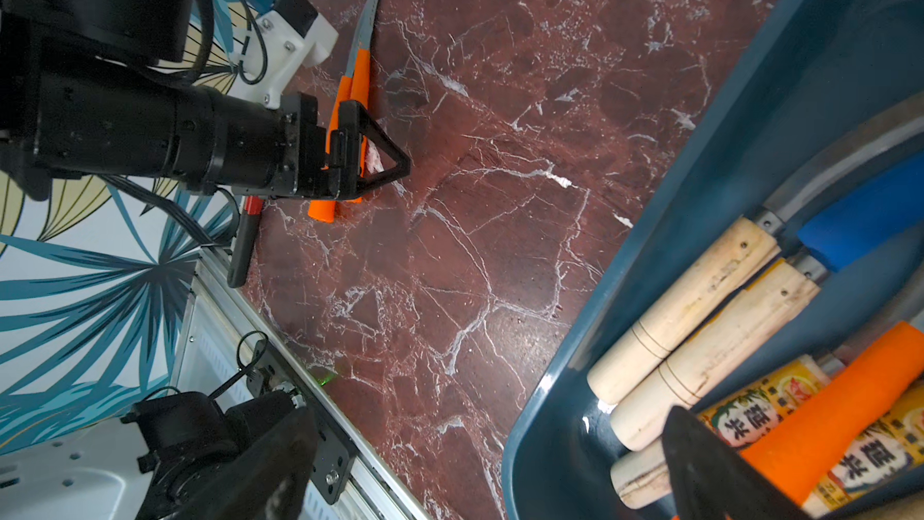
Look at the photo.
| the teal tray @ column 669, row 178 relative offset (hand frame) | 0.080 m right, then 0.037 m up, then 0.084 m forward |
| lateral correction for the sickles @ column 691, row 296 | 0.111 m right |
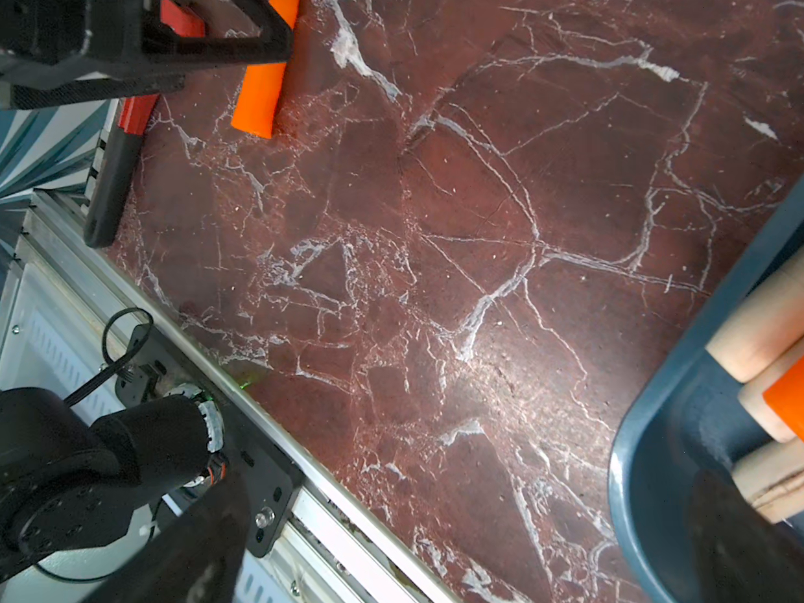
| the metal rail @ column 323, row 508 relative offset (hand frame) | 0.100 m left, then 0.204 m down, then 0.135 m forward |
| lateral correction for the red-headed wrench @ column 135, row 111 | 0.277 m left |
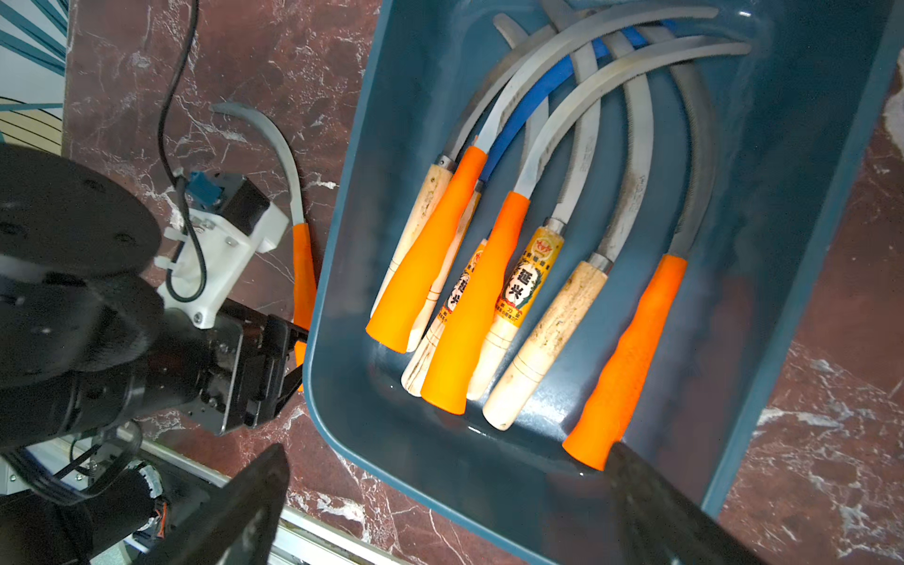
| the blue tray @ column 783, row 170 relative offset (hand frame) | 0.180 m right, then 0.060 m up, then 0.115 m forward |
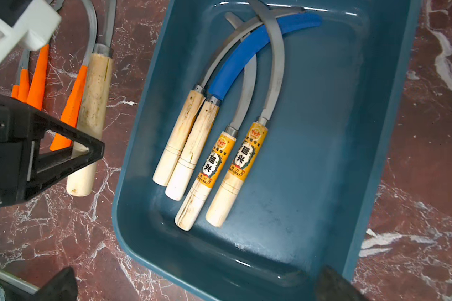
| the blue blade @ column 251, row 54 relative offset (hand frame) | 0.072 m right, then 0.043 m up, then 0.267 m forward |
